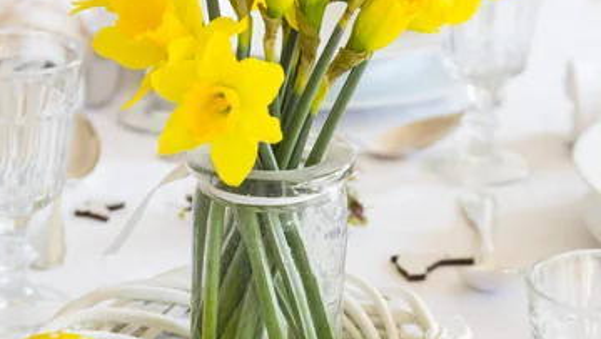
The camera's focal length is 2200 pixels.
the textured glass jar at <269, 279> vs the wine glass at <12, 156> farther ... wine glass
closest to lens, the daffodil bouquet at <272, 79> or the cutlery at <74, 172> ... daffodil bouquet
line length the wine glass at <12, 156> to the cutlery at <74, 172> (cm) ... 21
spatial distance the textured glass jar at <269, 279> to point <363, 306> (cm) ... 15
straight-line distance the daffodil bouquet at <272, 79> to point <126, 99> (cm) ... 69
